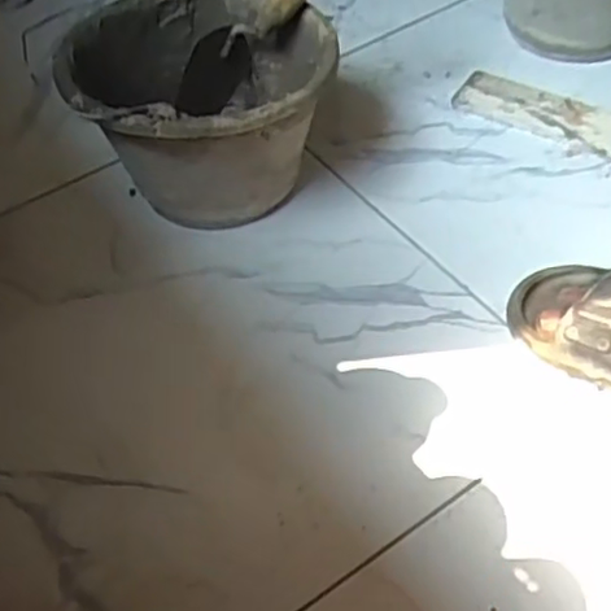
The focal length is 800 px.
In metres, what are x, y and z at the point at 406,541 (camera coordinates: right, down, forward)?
(0.071, 0.166, 0.567)

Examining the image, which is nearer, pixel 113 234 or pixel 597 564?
pixel 597 564

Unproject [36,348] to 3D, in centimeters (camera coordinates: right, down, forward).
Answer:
(-23.4, 3.7, 69.3)

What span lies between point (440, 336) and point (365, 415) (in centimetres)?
10.1

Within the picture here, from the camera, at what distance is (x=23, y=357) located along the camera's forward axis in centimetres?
68.6

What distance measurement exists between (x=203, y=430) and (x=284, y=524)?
0.108m

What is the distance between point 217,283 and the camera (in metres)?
0.732

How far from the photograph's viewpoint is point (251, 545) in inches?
22.52

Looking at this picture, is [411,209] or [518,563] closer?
[518,563]

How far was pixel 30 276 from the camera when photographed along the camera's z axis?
0.741 metres

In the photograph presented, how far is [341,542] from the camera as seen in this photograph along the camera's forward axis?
1.866ft

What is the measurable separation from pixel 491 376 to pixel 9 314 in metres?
0.426

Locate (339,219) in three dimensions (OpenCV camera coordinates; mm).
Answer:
(33, -84, 783)

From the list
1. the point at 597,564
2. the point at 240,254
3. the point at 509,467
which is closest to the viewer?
the point at 597,564

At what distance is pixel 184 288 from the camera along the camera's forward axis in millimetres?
730

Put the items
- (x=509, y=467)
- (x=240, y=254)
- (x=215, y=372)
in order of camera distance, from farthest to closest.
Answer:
(x=240, y=254)
(x=215, y=372)
(x=509, y=467)

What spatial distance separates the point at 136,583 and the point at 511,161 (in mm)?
540

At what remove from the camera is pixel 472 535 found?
0.568m

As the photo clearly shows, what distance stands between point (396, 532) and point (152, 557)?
0.175 m

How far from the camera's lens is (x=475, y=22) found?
100.1cm

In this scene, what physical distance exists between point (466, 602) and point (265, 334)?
271 millimetres

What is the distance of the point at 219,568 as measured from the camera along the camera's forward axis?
1.851 ft
